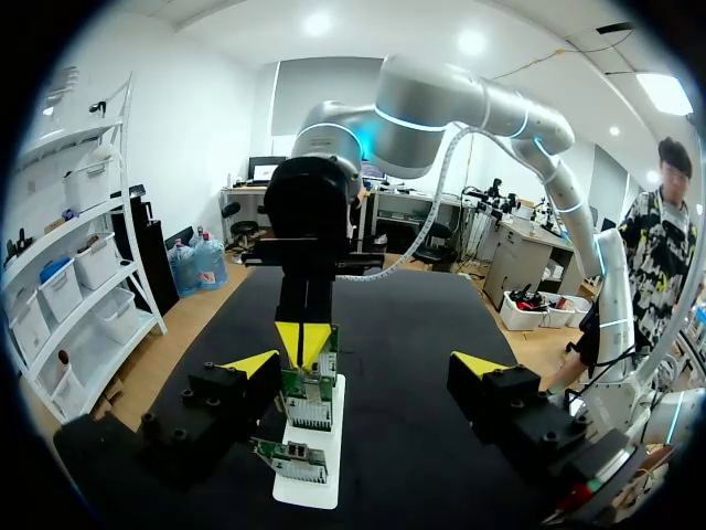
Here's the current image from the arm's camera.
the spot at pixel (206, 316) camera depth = 146 centimeters
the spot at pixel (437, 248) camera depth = 224 centimeters
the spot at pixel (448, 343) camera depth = 45 centimeters
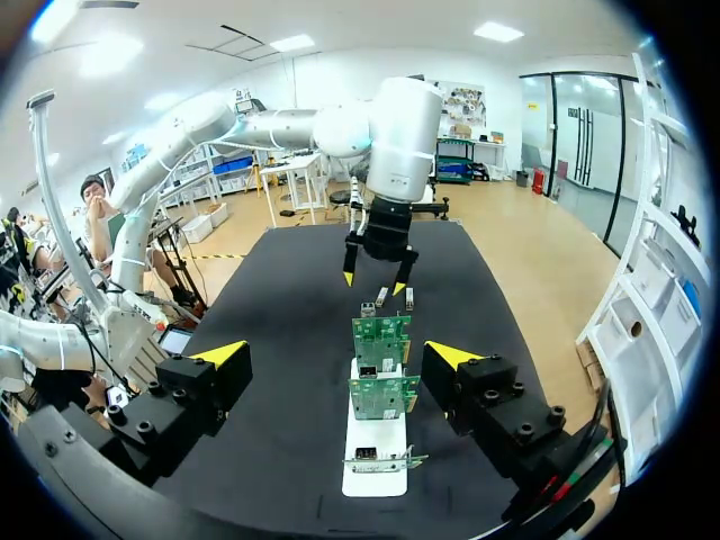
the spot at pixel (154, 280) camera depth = 200 centimeters
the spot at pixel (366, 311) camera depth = 25 centimeters
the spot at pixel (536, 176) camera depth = 295 centimeters
